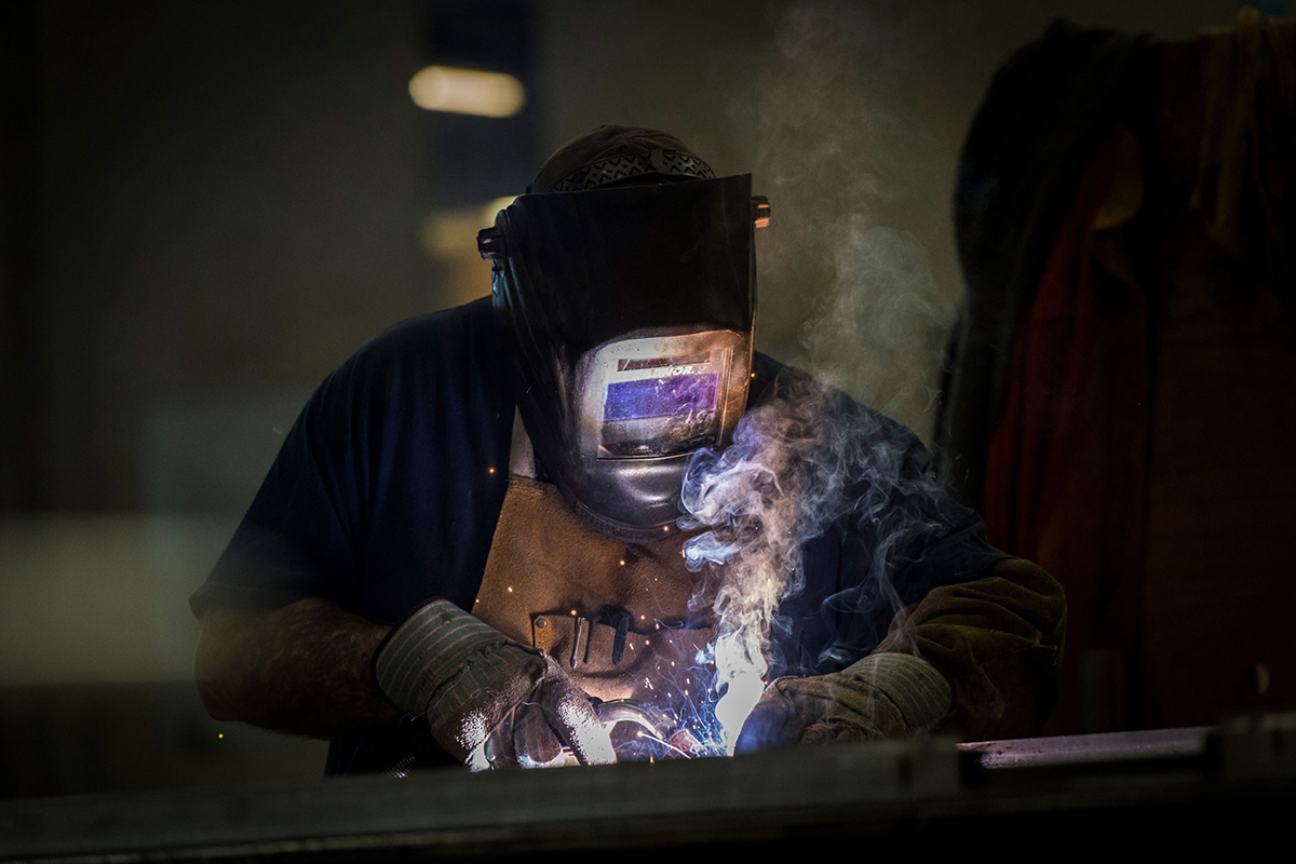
Looking at the picture, what's the actual width of the welding helmet at (626, 322)? Round it. 0.22 m.
Tell me how wide the welder at (566, 514) is. Round it. 0.55 m.
In the real world, how long is the welding helmet at (626, 322)? Round it. 0.35 m.
Give me the depth of the welding helmet at (626, 322). Round it. 0.94 m.
